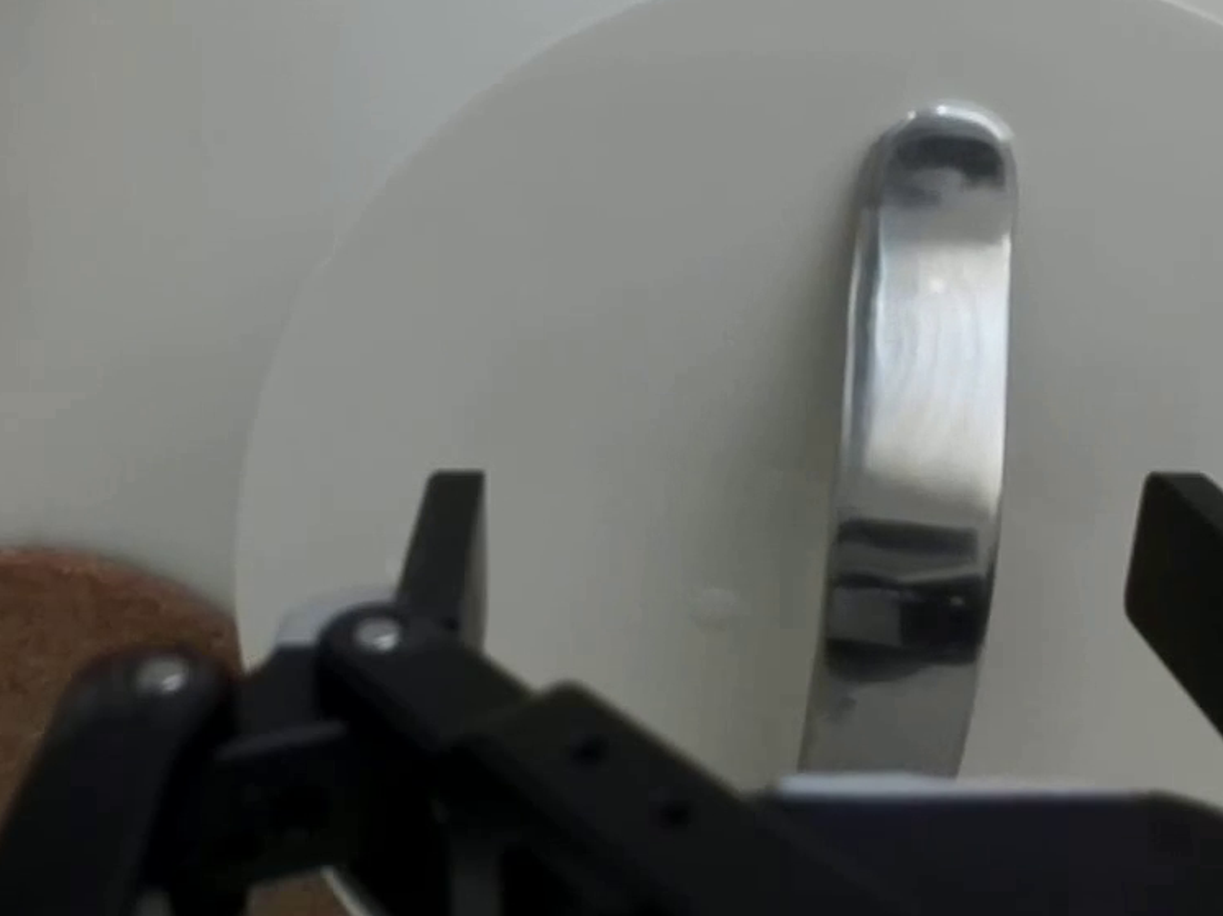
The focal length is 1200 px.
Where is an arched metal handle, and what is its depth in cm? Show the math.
Location: (931, 365)
Edge pixels: (841, 434), (1003, 451)
Size in the image = sqrt((1003 - 841)^2 + (451 - 434)^2) = 163 px
Real size ≈ 2.0 cm
Distance = focal length * real size / size in the image = 1200 * 2.0 / 163 = 14.7 cm
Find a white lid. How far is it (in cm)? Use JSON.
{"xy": [636, 348], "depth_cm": 17.5}
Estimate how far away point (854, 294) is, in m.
0.156
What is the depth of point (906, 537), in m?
0.146
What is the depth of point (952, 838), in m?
0.091
